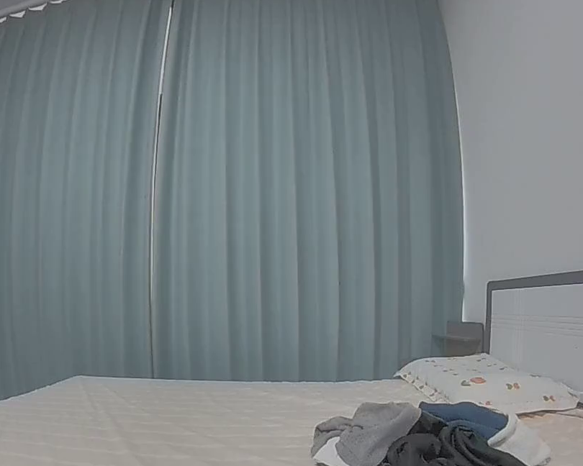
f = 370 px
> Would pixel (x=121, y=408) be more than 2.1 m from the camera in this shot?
no
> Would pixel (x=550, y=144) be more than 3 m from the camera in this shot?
no
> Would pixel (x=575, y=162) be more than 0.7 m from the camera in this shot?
yes
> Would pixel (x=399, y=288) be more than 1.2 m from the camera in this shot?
yes
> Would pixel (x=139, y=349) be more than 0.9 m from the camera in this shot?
yes
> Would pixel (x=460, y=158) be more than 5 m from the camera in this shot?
no
